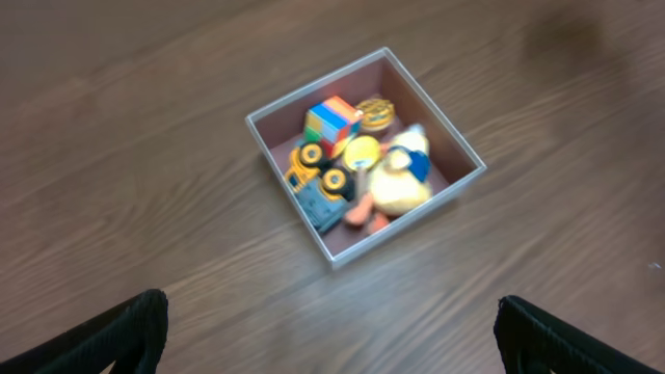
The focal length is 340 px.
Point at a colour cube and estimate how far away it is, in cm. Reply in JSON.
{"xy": [334, 117], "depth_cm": 41.8}
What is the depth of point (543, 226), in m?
0.424
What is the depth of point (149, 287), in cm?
40.5
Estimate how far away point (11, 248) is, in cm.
42.5
